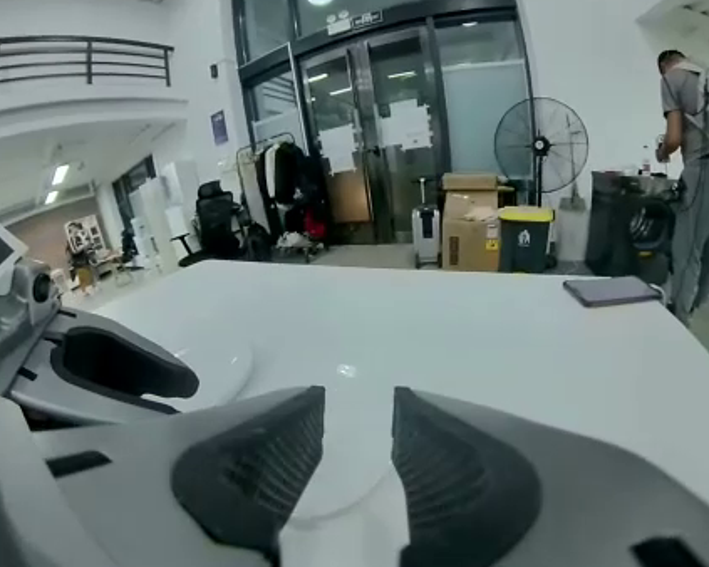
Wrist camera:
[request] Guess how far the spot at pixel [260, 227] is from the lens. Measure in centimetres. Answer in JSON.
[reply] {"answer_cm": 342.9}
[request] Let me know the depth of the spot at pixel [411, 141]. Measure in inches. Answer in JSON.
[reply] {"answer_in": 97.7}
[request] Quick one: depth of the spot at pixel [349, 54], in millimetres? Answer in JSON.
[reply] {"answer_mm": 2242}
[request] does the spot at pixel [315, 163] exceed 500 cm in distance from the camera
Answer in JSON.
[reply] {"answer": false}
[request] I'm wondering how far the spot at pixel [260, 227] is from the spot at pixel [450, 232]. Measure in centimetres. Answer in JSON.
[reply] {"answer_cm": 260.1}
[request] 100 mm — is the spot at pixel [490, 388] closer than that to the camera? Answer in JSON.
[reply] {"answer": false}
